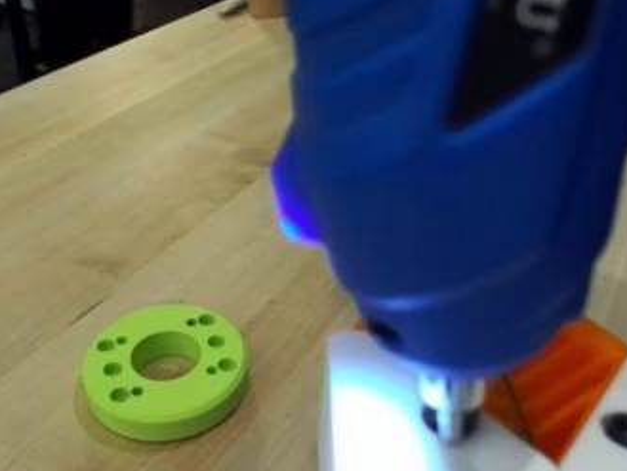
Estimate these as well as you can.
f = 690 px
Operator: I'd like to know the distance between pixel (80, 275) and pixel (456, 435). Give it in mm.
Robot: 381 mm
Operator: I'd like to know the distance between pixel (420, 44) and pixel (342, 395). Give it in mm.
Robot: 57 mm
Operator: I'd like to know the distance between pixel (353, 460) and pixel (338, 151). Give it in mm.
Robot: 44 mm
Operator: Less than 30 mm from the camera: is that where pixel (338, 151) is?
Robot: no
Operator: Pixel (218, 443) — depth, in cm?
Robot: 34.3 cm
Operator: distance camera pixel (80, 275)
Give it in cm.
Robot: 43.9 cm
